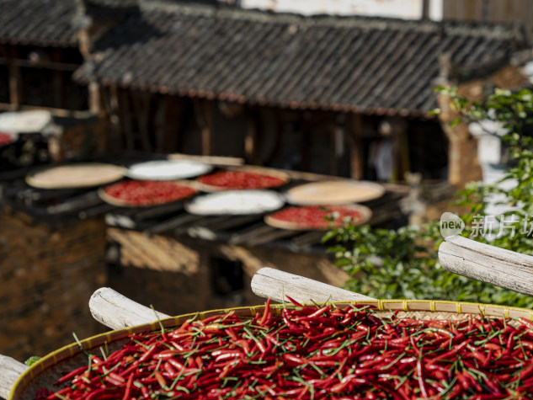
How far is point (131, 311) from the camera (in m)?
4.176
